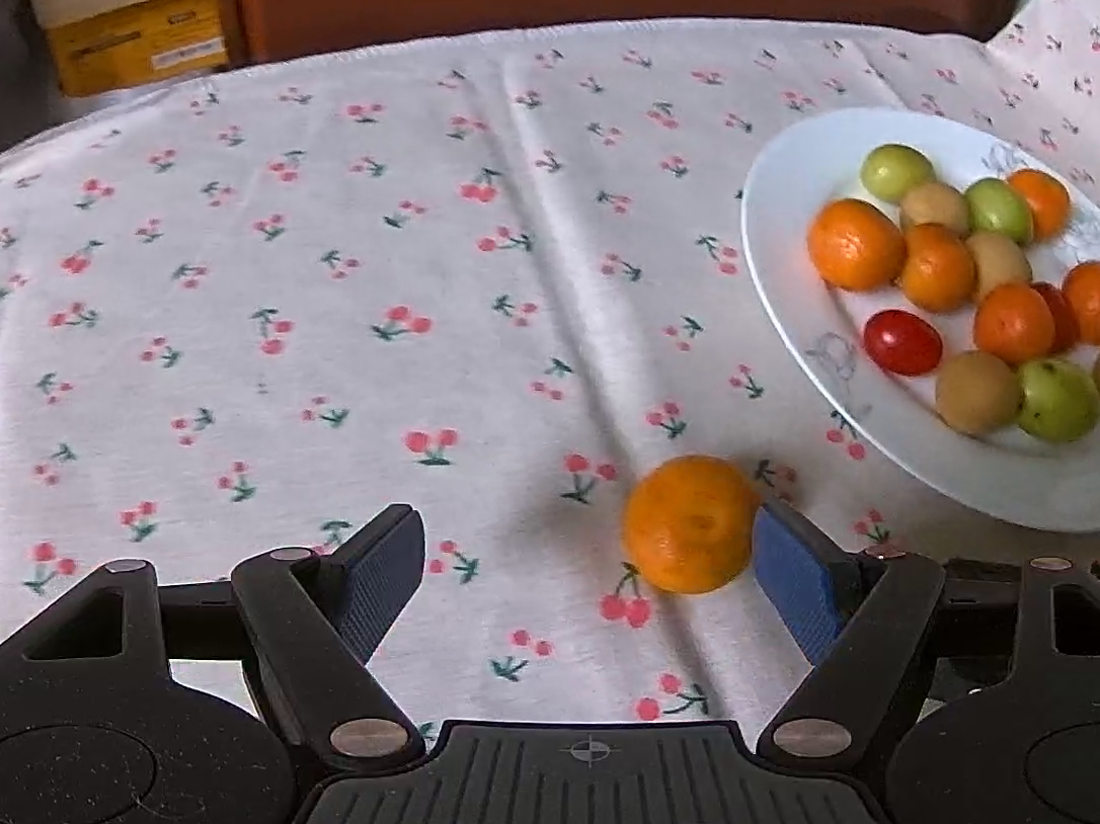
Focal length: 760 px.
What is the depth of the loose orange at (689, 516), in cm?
18.7
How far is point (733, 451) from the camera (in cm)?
21.5
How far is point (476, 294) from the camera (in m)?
0.241
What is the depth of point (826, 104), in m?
0.335
